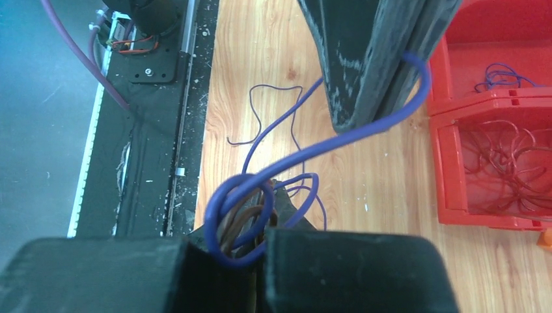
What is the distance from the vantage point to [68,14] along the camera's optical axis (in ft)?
1.449

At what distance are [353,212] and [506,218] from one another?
0.144 metres

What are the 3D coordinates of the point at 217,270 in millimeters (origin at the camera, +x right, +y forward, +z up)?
(-10, 49, -20)

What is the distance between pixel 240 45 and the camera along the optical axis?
404 millimetres

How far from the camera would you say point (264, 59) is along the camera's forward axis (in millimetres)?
394

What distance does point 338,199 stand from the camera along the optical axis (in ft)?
1.120

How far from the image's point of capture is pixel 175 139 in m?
0.382

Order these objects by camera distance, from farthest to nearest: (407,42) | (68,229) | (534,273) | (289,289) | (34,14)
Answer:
(34,14), (68,229), (534,273), (407,42), (289,289)

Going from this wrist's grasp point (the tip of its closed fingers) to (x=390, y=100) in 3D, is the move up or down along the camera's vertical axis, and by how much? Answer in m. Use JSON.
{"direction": "up", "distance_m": 0.032}

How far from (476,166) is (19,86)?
2.114 ft

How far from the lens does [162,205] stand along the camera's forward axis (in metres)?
0.361

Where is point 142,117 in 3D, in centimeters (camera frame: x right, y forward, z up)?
(-18.2, 38.9, 5.2)

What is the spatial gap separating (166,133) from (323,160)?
0.705 feet

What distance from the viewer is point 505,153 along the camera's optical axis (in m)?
0.328

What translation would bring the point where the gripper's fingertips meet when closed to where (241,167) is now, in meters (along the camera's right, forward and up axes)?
(-0.036, 0.214, 0.002)

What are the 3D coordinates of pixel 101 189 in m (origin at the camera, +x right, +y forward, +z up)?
(-0.228, 0.369, -0.046)

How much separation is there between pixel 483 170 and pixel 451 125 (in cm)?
8.0

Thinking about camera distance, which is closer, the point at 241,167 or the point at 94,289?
the point at 94,289

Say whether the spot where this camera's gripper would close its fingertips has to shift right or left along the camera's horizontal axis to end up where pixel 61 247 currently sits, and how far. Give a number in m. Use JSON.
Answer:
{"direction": "left", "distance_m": 0.020}

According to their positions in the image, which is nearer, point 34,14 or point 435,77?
point 435,77

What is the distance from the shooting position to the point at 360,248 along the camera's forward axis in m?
0.033

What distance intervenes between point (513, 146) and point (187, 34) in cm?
45.6

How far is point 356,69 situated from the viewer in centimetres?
7.1

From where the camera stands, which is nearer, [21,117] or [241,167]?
[241,167]

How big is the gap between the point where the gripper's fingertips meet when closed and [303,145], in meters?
0.218

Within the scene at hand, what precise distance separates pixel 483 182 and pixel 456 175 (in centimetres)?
6.4

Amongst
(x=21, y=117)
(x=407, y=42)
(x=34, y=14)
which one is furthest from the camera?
(x=34, y=14)
